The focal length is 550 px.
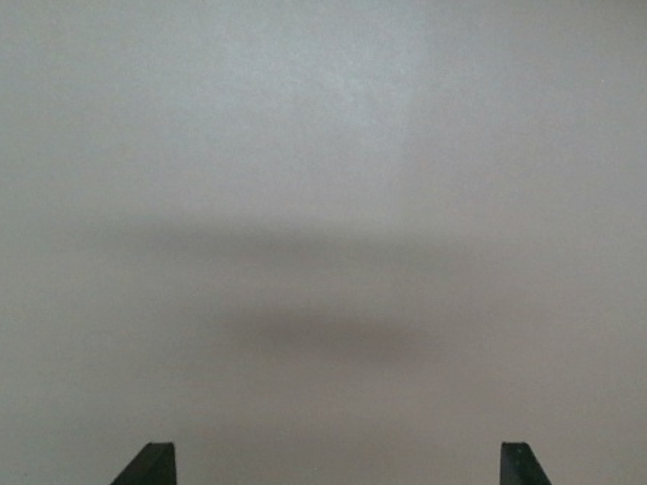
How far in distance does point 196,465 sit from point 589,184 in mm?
494

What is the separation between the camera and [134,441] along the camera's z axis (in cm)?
57.5

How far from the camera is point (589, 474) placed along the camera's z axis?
0.59 metres

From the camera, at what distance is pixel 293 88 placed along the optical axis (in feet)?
1.70

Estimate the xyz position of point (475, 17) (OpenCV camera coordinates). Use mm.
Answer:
(143, -211, 505)

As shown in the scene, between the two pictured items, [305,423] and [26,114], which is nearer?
[26,114]

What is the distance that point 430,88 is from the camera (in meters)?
0.52

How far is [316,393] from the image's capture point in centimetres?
56.7

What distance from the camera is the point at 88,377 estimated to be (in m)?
0.56

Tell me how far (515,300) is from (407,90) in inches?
9.38

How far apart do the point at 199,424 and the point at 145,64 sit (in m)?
0.35

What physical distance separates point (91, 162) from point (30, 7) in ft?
0.46

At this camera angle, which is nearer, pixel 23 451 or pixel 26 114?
pixel 26 114

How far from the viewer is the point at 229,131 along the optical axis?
524mm

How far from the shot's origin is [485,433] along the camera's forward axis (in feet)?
1.89

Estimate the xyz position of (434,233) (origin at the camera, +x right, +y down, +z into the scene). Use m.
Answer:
(0.110, -0.009, 0.540)

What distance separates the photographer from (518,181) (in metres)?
0.53

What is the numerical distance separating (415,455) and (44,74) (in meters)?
0.52

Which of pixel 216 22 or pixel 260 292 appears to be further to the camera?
pixel 260 292

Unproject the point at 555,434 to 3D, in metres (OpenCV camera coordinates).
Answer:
(0.253, 0.210, 0.577)

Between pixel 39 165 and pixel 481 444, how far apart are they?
520 mm
